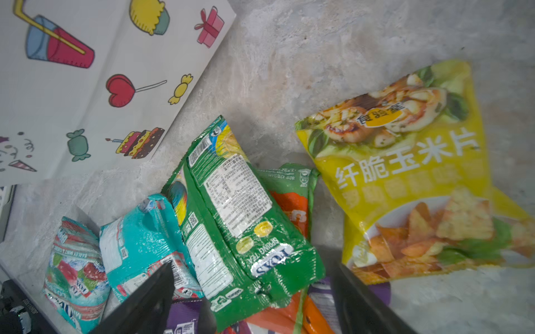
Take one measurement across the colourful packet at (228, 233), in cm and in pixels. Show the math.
True span ~ 16.2 cm
Edges: (181, 160), (274, 302)
Span in the image = sqrt((274 - 181)**2 + (302 - 160)**2) = 170 px
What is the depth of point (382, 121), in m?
0.143
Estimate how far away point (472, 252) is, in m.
0.123
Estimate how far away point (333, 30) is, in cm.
18.9
